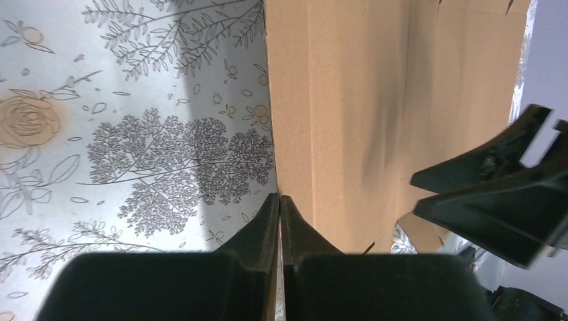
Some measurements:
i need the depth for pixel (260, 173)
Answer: Around 242 mm
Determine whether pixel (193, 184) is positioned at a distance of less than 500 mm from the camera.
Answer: Yes
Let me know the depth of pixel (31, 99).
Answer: Around 149 mm
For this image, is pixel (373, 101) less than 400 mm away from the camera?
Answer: Yes
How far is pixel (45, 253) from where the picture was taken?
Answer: Around 168 mm
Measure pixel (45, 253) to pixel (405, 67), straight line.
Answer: Around 337 mm
